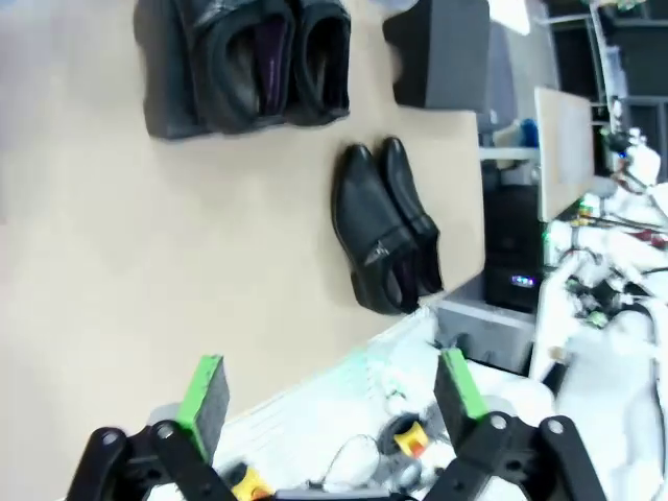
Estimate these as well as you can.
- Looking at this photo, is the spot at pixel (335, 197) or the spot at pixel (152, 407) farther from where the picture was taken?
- Looks like the spot at pixel (335, 197).
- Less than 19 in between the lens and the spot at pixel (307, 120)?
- yep
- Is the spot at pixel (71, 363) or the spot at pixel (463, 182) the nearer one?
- The spot at pixel (71, 363) is in front.
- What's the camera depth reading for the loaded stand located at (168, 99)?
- It's roughly 12.6 in from the lens.
